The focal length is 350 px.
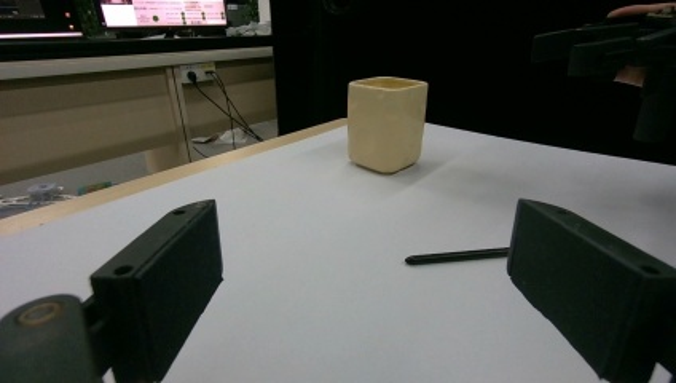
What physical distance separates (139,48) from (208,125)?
663mm

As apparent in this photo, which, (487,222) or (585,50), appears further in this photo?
(487,222)

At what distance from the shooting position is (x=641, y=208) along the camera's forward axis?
1.237 ft

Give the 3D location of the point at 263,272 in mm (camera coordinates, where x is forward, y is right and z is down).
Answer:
(279, -59, 65)

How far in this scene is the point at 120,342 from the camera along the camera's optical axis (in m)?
0.062

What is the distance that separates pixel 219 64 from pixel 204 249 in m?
1.662

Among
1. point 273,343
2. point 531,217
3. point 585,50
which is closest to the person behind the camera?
point 531,217

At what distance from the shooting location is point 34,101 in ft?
3.808

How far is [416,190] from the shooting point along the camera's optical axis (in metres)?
0.409

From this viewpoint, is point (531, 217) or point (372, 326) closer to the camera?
point (531, 217)

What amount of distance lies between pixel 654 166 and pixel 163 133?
5.296 feet

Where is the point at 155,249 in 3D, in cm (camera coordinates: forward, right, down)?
(6.8, -3.6, 1.2)

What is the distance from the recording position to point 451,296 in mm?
254

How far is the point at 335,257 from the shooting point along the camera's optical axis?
0.966 ft

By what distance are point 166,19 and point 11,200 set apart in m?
1.160

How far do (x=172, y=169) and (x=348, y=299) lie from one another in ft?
1.205

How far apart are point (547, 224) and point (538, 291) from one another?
0.060 feet

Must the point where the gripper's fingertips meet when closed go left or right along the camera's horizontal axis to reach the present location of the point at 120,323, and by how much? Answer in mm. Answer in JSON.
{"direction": "left", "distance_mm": 48}

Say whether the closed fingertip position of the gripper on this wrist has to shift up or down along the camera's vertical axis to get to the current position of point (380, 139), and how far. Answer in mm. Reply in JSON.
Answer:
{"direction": "up", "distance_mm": 71}

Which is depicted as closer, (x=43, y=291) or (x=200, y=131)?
(x=43, y=291)

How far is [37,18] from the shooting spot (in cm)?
137.5

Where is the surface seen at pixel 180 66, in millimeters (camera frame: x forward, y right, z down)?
(1453, -662, -529)

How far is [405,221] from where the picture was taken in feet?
1.140

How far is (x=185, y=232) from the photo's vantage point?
3.02 inches

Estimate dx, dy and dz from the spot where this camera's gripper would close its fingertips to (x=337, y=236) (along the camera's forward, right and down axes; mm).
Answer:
(209, -10, 35)

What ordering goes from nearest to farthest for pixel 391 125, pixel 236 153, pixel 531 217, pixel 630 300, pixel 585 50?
pixel 630 300 → pixel 531 217 → pixel 585 50 → pixel 391 125 → pixel 236 153

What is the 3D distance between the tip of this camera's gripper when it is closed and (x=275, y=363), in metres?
0.144
